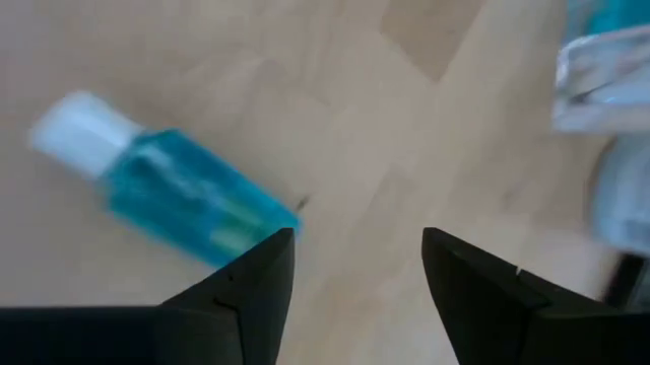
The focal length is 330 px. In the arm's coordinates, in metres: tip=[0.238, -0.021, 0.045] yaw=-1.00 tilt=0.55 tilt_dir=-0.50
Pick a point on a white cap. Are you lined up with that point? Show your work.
White cap: pixel (82, 133)
Spot straight below the gripper: (296, 213)
Offset right in the picture ~ -0.078 m
Offset up in the picture ~ 0.036 m
Picture right, in the arm's axes = (cos(yaw), sin(yaw)) = (cos(-1.00), sin(-1.00)) = (0.540, -0.841)
Picture up, in the arm's axes = (-sin(yaw), cos(yaw)) = (0.841, 0.540)
Move = offset right * picture right + offset up * picture up = -0.078 * (0.540, -0.841) + 0.036 * (0.841, 0.540) = (-0.012, 0.085) m
New position = tip + move = (0.238, -0.021) + (-0.012, 0.085) = (0.226, 0.064) m
Length of the move = sqrt((-0.012)**2 + 0.085**2) = 0.086 m
Lined up (within 0.02 m)? 0.086 >= 0.02, so no
